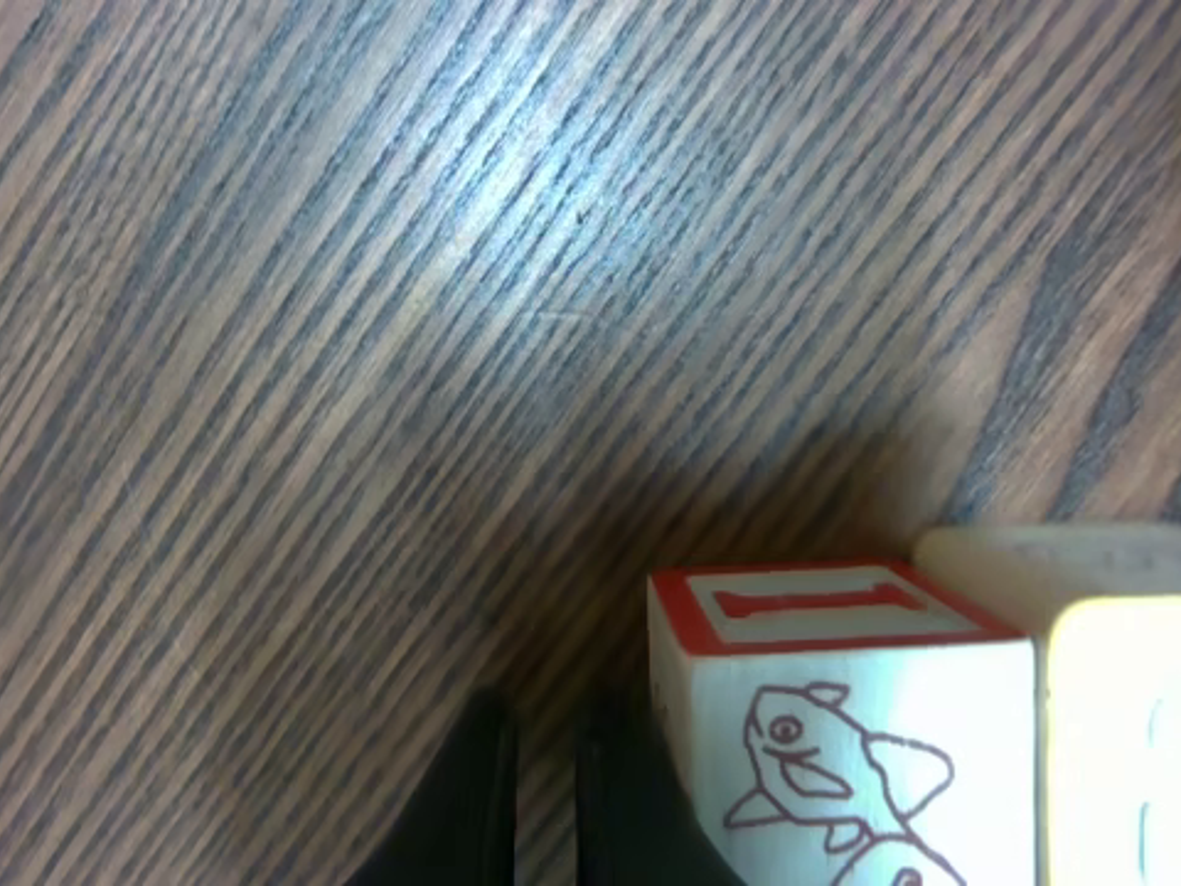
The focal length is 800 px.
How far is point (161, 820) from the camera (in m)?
0.106
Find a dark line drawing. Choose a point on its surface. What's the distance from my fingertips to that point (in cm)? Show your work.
Where the fingertips would meet: pixel (529, 727), depth ≈ 9.5 cm
Dark line drawing: pixel (805, 734), depth ≈ 6.6 cm
Ahead = object depth - fingertip depth = 6.6 - 9.5 = -2.9 cm
Right of the fingertips ≈ 2.3 cm
Down from the fingertips ≈ -1.0 cm
Total distance = sqrt(ahead^2 + right^2 + down^2) = sqrt((-2.9)^2 + 2.3^2 + (-1.0)^2) = 3.8 cm
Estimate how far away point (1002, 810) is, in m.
0.066
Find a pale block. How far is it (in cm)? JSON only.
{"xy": [842, 685], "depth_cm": 6.6}
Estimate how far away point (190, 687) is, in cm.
10.4
